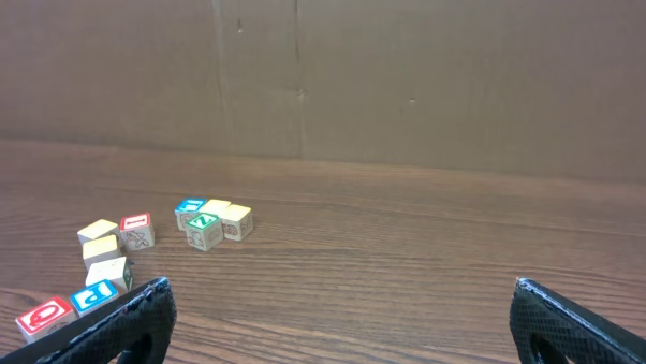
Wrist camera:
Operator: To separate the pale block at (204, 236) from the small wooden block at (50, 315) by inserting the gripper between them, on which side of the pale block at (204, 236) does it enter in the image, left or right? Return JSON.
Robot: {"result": "left"}
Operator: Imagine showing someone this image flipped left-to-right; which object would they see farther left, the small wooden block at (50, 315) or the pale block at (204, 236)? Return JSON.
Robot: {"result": "the pale block"}
